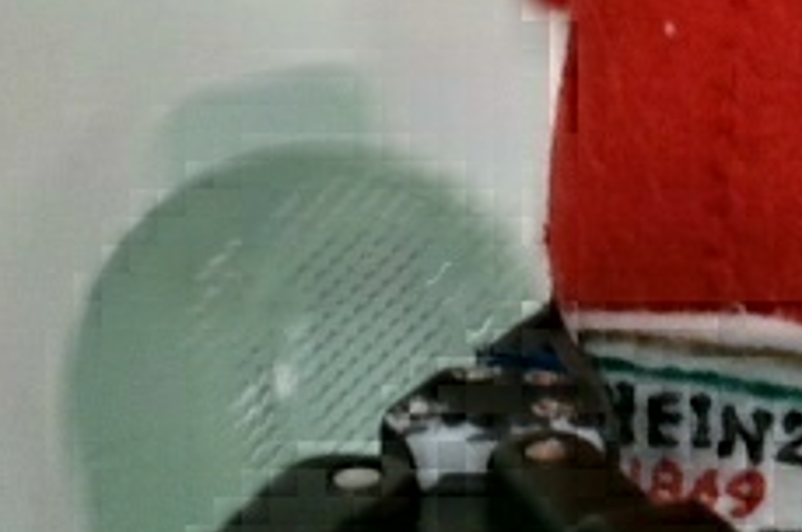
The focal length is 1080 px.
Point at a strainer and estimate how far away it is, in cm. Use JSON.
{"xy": [281, 334], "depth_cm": 41.7}
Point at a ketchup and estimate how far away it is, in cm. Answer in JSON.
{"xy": [765, 57], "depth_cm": 14.1}
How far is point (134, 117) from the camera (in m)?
0.421
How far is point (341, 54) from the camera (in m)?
0.424
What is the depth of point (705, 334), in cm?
13.7
